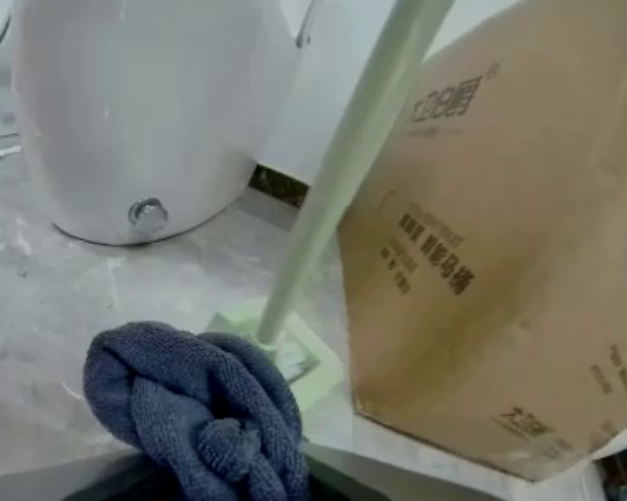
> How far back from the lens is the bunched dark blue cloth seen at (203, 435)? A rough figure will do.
6 cm
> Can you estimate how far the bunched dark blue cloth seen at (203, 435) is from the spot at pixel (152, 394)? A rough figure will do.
2 cm
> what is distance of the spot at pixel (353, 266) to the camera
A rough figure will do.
59 cm
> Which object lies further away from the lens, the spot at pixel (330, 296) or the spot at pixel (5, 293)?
the spot at pixel (330, 296)
